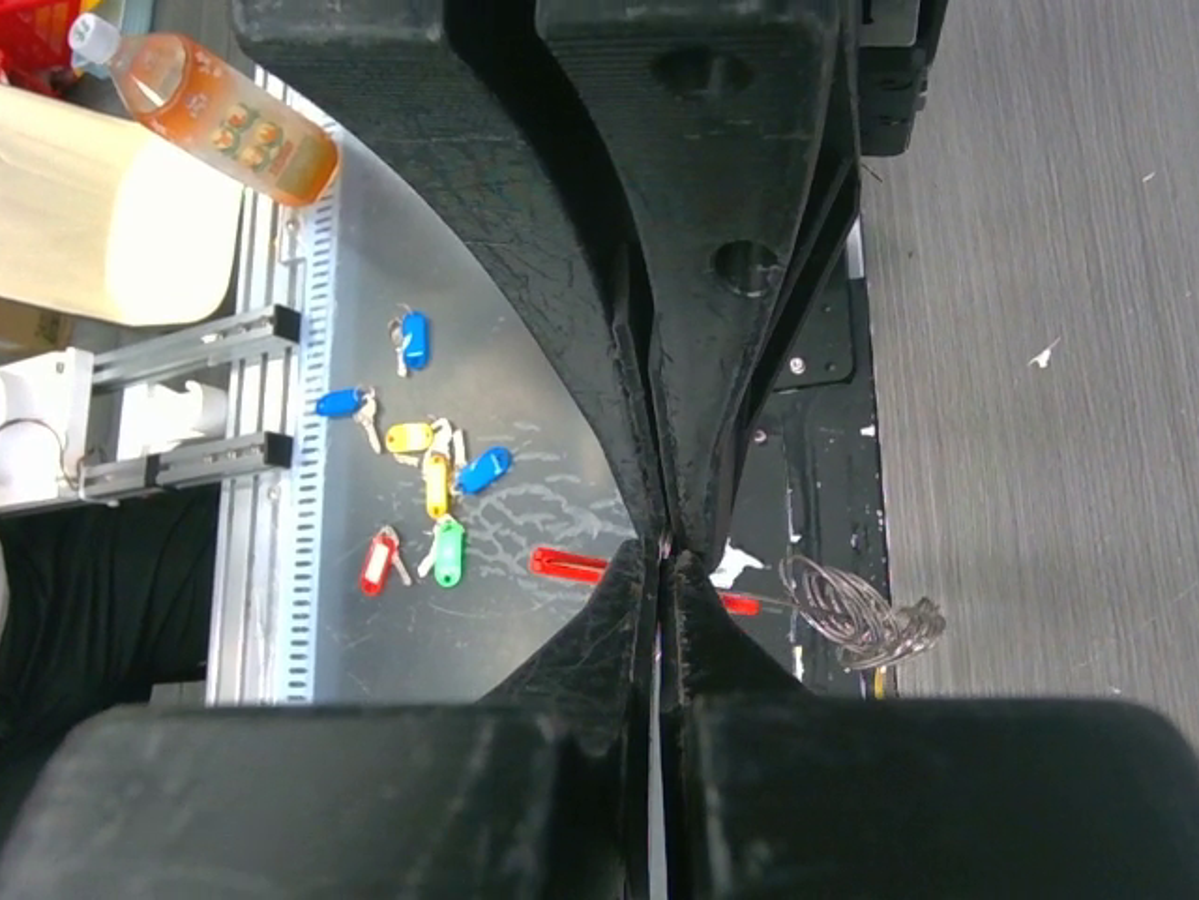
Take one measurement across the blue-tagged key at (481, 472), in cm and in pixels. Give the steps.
Actual size ≈ 4.8 cm
Opposite edges: (459, 490), (508, 452)
Apparent size = √((508 − 459)² + (490 − 452)²) = 62 px
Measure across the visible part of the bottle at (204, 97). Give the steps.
Actual size ≈ 7.5 cm
Opposite edges: (174, 143), (227, 63)
Apparent size = √((227 − 174)² + (143 − 63)²) = 96 px
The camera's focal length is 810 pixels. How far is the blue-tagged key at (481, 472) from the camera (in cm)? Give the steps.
Depth = focal length × actual size ÷ apparent size = 810 × 4.8 ÷ 62 = 62.7 cm
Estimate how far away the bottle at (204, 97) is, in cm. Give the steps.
Depth = focal length × actual size ÷ apparent size = 810 × 7.5 ÷ 96 = 63.3 cm
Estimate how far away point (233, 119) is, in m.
0.641
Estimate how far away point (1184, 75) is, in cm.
47.4
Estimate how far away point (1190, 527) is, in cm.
43.6
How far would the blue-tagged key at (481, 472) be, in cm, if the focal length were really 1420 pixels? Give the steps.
Depth = focal length × actual size ÷ apparent size = 1420 × 4.8 ÷ 62 = 109.9 cm
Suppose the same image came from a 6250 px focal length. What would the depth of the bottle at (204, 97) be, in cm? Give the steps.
Depth = focal length × actual size ÷ apparent size = 6250 × 7.5 ÷ 96 = 488.3 cm
